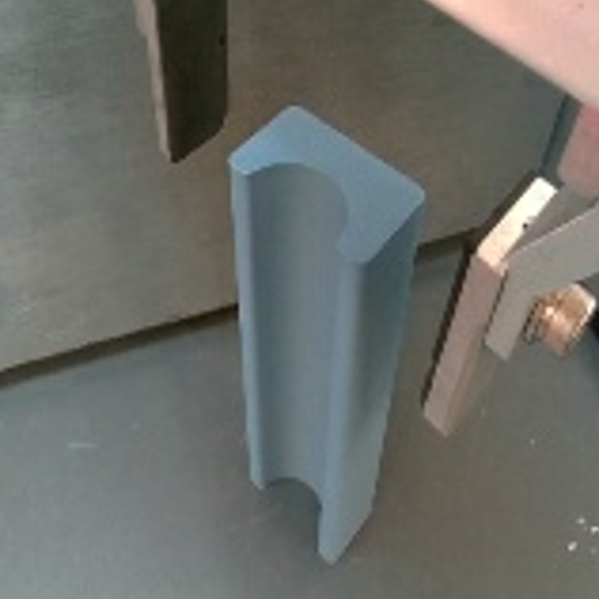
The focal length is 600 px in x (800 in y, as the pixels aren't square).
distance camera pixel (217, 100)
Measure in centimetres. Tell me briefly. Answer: 14 centimeters from the camera.
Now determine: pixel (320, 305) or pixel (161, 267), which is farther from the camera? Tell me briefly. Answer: Probably pixel (161, 267).
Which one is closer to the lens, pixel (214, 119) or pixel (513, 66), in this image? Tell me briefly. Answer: Closer: pixel (214, 119)
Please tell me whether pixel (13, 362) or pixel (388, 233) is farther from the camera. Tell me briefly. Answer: Probably pixel (13, 362).
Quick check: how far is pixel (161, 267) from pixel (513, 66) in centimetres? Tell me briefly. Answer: Approximately 16 centimeters.
